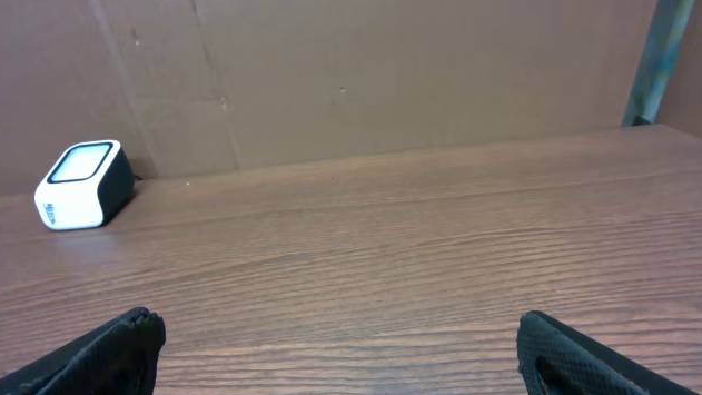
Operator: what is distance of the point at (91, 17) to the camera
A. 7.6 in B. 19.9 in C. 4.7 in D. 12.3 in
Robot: B
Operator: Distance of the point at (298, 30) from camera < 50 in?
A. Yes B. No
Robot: A
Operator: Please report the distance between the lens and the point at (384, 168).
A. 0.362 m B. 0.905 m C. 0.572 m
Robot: C
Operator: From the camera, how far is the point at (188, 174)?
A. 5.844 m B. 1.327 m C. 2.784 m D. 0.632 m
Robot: D
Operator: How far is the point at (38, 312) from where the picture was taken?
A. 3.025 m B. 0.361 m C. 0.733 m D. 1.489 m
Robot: B
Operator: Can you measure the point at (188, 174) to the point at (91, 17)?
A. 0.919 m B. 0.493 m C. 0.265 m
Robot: C
